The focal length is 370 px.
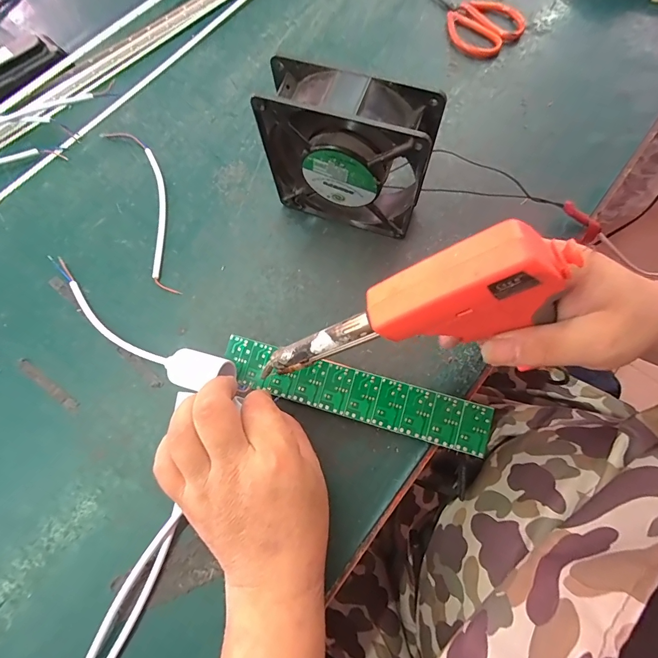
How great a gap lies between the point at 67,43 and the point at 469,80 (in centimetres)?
58.1

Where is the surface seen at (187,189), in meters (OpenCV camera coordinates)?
(-0.138, -0.136, 0.358)

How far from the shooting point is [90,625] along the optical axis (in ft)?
0.804

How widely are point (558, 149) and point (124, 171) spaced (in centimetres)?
42.7

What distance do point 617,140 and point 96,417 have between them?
0.523m

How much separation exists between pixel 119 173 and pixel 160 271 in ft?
0.411

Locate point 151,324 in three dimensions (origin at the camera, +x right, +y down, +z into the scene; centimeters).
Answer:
(-15.1, -0.3, 31.2)

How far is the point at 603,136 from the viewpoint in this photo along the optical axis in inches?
13.71

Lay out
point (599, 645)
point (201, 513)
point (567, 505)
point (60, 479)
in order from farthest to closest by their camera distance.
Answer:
point (60, 479) → point (567, 505) → point (201, 513) → point (599, 645)

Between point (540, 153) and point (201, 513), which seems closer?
point (201, 513)

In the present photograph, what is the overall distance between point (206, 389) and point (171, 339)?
108 mm

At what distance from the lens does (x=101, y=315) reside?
31.5 centimetres

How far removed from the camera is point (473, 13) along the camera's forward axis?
0.405 m

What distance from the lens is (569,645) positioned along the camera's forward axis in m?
0.148

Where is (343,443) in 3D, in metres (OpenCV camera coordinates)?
(0.011, 0.087, 0.279)

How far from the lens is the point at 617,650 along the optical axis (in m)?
0.130

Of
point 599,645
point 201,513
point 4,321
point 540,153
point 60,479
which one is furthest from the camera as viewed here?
point 540,153

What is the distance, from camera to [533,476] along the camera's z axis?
27.5 cm

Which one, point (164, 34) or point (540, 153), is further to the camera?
point (164, 34)

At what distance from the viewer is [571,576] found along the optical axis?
0.530ft

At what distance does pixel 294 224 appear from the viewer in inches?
13.51

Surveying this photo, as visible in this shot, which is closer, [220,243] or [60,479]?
[60,479]

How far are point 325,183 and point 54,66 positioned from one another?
0.368 m
